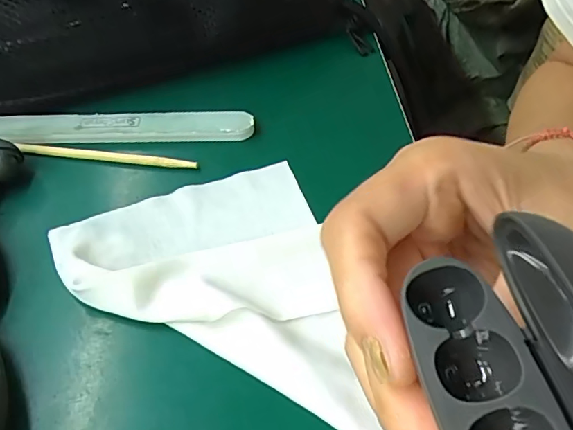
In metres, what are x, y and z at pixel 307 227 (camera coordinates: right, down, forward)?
(0.010, 0.006, 0.252)

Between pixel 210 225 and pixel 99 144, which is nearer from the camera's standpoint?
pixel 210 225

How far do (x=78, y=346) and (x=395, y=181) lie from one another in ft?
0.514

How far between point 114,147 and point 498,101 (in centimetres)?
113.1

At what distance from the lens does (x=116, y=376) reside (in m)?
0.208

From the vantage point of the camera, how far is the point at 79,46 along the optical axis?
0.979 ft

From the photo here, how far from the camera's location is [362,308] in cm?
12.1

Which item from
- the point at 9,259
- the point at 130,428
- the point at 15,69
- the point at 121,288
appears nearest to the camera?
the point at 130,428

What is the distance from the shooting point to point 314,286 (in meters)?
0.230

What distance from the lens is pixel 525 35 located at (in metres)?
1.134

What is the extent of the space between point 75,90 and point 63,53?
26mm

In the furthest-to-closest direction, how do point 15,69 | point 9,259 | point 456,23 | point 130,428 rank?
point 456,23 → point 15,69 → point 9,259 → point 130,428

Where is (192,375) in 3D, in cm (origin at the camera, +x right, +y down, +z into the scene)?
(-3.9, 6.6, 20.8)

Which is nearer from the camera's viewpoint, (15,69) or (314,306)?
(314,306)

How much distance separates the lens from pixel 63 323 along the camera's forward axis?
22.5 cm

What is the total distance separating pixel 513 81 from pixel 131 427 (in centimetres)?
124.1

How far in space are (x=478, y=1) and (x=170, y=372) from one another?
1.049 m

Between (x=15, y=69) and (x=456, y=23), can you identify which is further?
(x=456, y=23)

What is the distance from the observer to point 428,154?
15.3 cm

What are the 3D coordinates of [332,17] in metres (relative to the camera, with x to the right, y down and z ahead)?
(0.034, -0.144, 0.359)

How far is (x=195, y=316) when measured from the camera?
0.711 feet

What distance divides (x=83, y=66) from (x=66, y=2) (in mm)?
39

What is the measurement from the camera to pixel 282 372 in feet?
0.667
